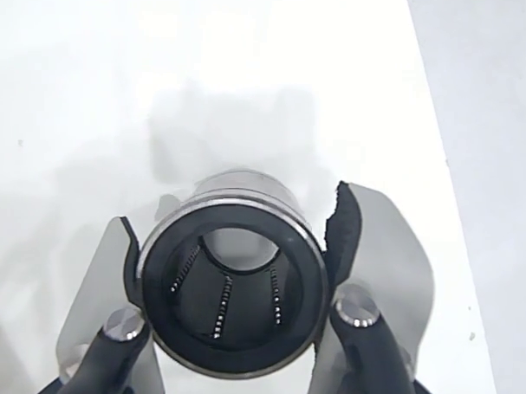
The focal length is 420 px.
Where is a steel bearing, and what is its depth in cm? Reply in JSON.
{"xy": [231, 309], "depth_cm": 12.4}
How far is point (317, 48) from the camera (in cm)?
16.5
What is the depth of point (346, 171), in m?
0.177
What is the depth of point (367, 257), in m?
0.095
